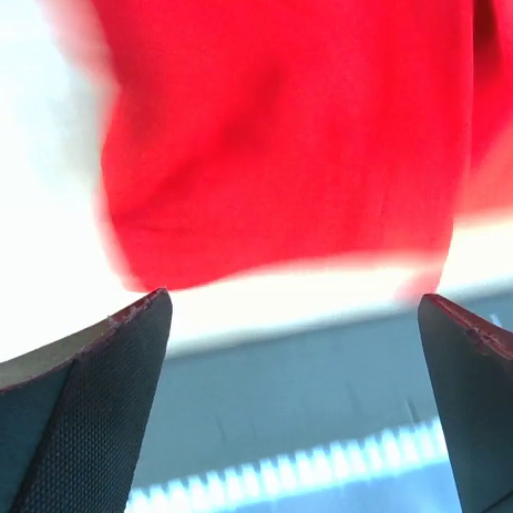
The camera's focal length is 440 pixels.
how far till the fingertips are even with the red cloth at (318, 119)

61 millimeters

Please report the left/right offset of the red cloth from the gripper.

right: 8 millimeters

